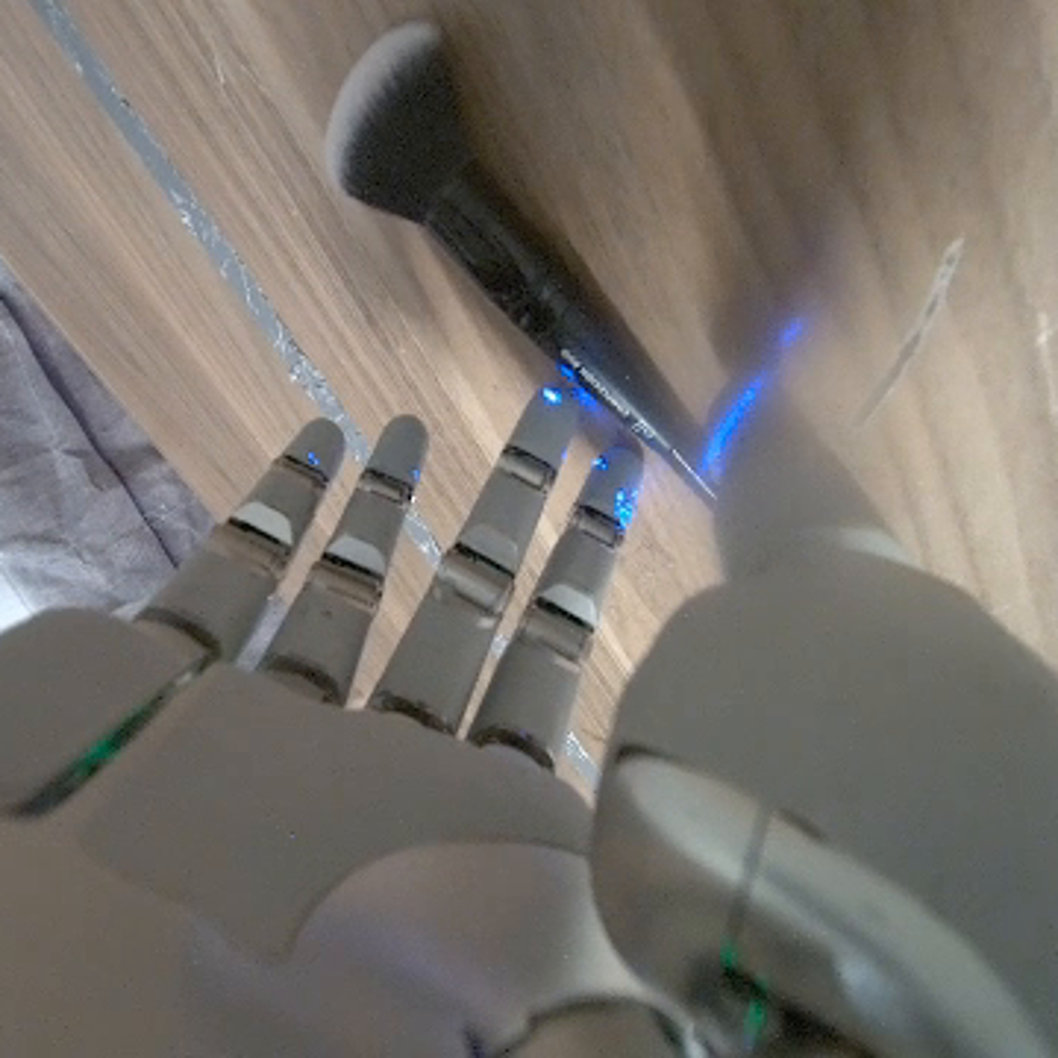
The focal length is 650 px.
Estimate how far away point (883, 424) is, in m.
0.131
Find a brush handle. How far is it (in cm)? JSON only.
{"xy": [545, 298], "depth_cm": 15.0}
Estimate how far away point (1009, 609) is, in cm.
14.0
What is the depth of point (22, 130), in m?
0.278
